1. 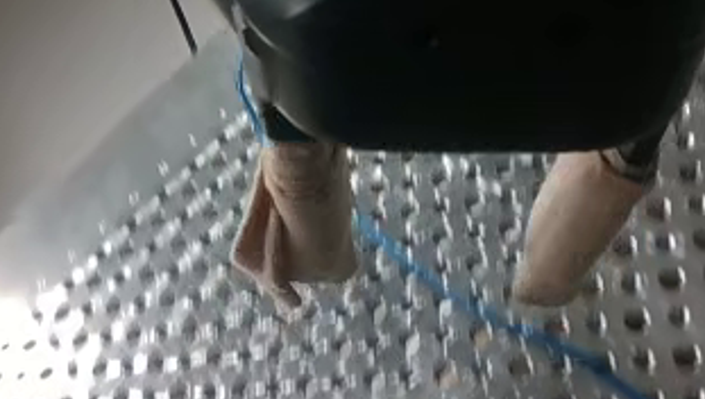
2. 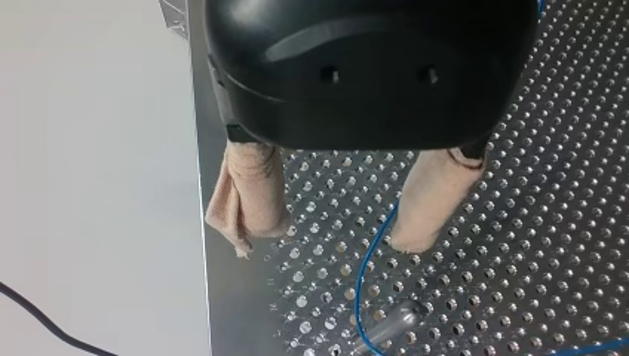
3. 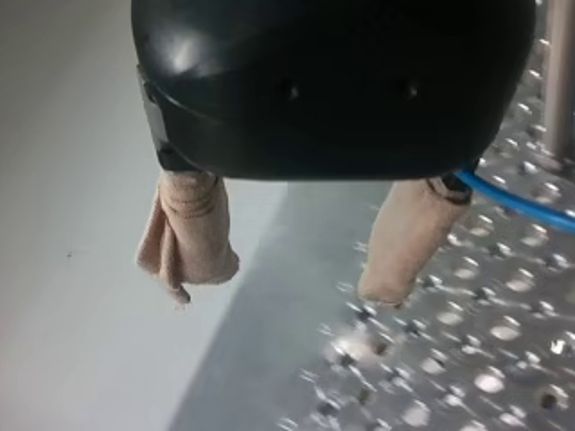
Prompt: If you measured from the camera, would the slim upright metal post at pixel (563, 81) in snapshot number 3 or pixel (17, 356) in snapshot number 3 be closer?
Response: slim upright metal post at pixel (563, 81) in snapshot number 3

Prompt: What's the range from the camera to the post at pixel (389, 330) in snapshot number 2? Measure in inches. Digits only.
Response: 9.3

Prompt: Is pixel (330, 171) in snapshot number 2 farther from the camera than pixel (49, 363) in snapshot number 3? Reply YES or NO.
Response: NO

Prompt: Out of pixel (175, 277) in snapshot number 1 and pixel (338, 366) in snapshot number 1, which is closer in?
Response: pixel (338, 366) in snapshot number 1

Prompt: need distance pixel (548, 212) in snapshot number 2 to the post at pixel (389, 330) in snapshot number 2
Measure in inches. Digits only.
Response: 9.8

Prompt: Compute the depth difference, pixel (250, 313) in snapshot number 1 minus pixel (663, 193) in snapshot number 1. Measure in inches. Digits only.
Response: 1.6

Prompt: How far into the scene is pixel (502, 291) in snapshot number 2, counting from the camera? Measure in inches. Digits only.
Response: 14.8

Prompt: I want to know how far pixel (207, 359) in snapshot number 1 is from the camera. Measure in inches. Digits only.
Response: 11.7

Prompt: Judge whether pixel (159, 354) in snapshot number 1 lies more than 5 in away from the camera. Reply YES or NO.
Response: YES

